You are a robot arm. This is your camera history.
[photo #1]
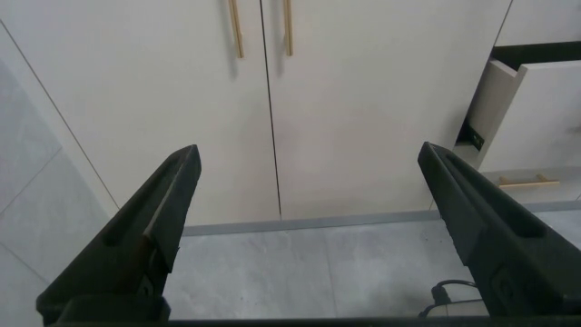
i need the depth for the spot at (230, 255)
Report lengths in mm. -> 863 mm.
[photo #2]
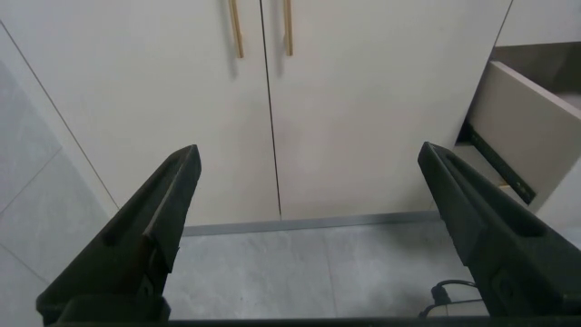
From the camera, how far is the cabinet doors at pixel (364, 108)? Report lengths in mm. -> 602 mm.
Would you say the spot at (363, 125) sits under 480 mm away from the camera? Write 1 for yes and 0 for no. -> 0
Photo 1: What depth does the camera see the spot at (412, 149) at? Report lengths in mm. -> 677 mm.
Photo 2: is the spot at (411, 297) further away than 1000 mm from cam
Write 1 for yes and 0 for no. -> 0
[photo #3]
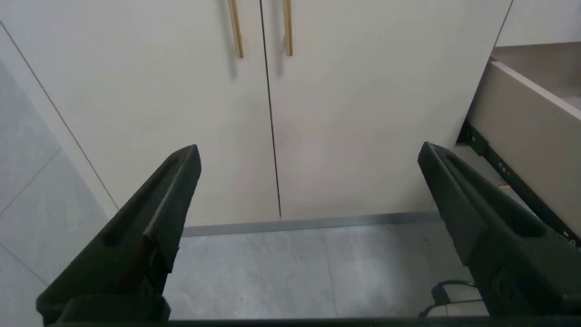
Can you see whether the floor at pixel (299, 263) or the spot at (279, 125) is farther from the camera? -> The floor at pixel (299, 263).
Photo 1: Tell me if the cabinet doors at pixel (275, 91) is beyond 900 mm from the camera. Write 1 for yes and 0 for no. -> 0
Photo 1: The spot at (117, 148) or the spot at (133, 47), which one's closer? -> The spot at (133, 47).
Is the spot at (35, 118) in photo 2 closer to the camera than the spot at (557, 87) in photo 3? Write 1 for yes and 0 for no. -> 1
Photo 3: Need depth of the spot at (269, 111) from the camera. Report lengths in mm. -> 598 mm.
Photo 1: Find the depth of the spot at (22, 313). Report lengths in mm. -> 522 mm.
